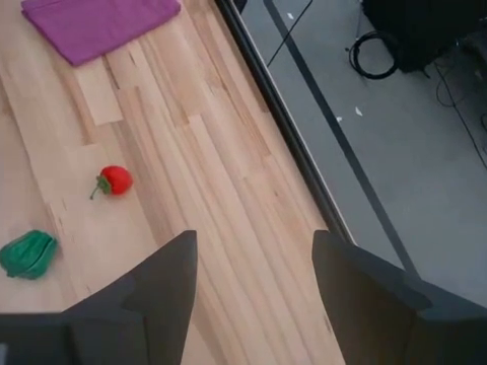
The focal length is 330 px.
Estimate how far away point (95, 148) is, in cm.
45.8
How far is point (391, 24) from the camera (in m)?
2.192
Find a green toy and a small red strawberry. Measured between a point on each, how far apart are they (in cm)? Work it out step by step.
Green toy: at (24, 257), depth ≈ 35.3 cm
Small red strawberry: at (115, 177), depth ≈ 42.4 cm
Gap across the image ≈ 11.5 cm
Depth gap = 42.4 - 35.3 = 7.1 cm
Distance = √(gap across the image² + depth gap²) = √(11.5² + 7.1²) = 13.5 cm
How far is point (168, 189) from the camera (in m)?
0.480
